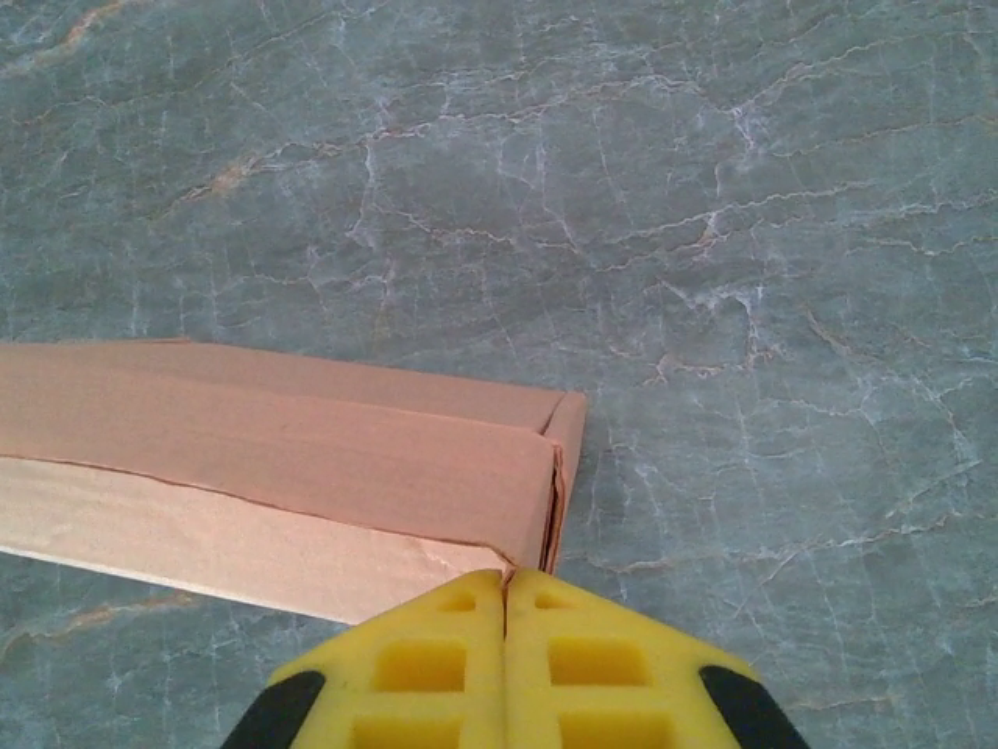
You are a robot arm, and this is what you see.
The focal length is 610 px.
Centering the tool tip on the paper box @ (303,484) calls for a sideways translation of 1.5 inches to the left.
In the end effector frame, the vertical misalignment between the approach axis and the paper box is 0.2 inches up.
For the fingertips to be even with the paper box, the arm must advance 0.9 inches.
